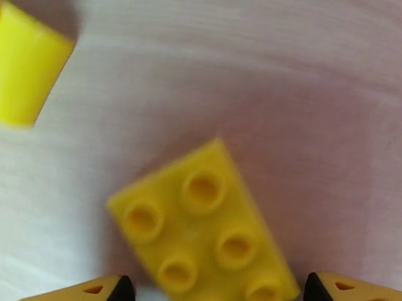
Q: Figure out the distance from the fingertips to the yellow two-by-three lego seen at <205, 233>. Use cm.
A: 3
